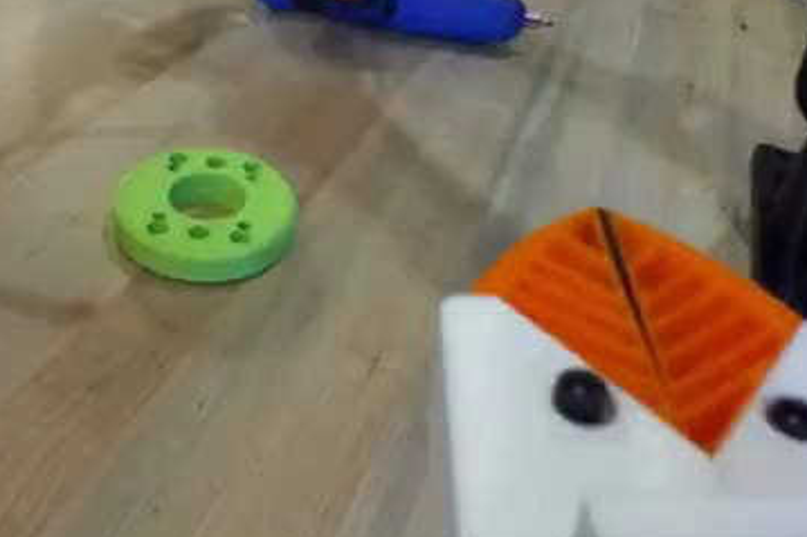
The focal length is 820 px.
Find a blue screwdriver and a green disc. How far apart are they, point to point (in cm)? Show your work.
Blue screwdriver: at (459, 10), depth ≈ 61.4 cm
Green disc: at (205, 207), depth ≈ 42.5 cm
Gap in the image plane ≈ 20.8 cm
Depth gap = 61.4 - 42.5 = 18.9 cm
Straight-line distance = √(gap in the image plane² + depth gap²) = √(20.8² + 18.9²) = 28.1 cm
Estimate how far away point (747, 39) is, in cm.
75.3
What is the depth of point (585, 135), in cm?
56.2
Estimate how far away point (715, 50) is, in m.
0.72
